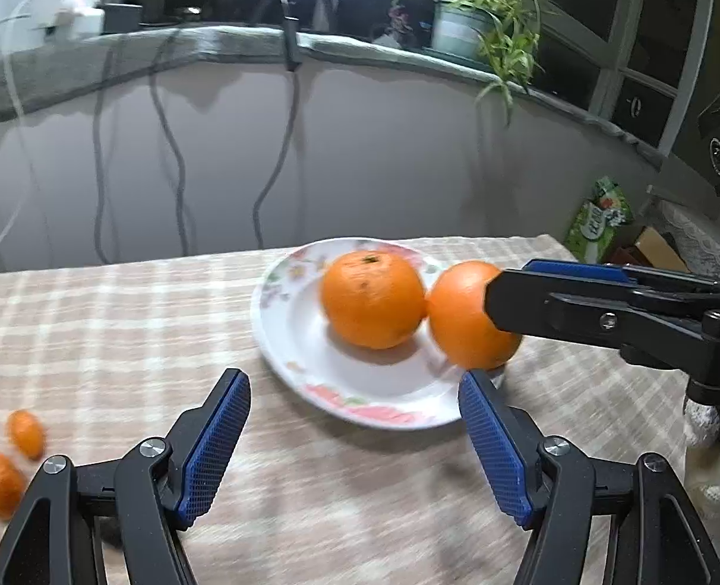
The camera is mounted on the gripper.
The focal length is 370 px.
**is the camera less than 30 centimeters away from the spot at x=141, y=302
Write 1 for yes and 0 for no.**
1

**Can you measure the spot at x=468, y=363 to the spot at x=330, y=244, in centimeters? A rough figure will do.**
15 centimeters.

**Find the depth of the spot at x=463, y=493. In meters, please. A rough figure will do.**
0.18 meters.

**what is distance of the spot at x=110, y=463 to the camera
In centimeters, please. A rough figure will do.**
7 centimeters.

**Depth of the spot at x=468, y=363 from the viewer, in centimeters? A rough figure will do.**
21 centimeters.

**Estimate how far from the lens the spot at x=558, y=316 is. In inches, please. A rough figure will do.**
4 inches.

